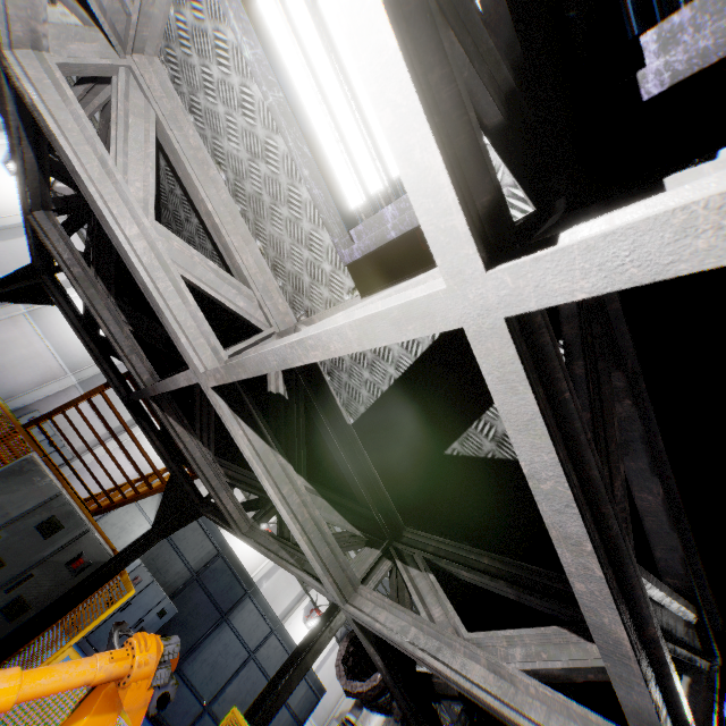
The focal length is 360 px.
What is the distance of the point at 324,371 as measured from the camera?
285 cm

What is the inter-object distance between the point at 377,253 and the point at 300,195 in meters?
0.61

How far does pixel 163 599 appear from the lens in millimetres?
11625

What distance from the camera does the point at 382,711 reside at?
10.1 feet

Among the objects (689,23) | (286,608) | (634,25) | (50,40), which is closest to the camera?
(689,23)

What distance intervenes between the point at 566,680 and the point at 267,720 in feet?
32.3

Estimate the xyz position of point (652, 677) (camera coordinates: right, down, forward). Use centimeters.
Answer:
(92, 100, 115)

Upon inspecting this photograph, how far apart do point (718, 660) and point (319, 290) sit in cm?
266

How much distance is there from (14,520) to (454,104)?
715cm

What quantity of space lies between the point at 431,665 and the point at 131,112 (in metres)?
3.74

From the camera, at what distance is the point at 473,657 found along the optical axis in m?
2.02

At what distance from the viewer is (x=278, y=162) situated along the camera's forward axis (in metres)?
2.10

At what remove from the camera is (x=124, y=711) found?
455 centimetres

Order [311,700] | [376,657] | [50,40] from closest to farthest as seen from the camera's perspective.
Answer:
[50,40]
[376,657]
[311,700]

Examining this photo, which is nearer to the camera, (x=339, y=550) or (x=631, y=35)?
(x=631, y=35)

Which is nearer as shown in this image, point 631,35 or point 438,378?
point 631,35

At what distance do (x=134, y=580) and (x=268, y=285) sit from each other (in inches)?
507

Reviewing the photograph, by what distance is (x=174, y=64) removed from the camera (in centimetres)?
228

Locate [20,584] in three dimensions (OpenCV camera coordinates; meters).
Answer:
(-4.68, 3.03, 4.96)

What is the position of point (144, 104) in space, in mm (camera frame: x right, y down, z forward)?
(-1383, -1634, 2299)

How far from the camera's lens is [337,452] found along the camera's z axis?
2908 millimetres

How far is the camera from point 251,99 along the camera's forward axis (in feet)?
6.57

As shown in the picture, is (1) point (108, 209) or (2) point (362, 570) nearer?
(1) point (108, 209)
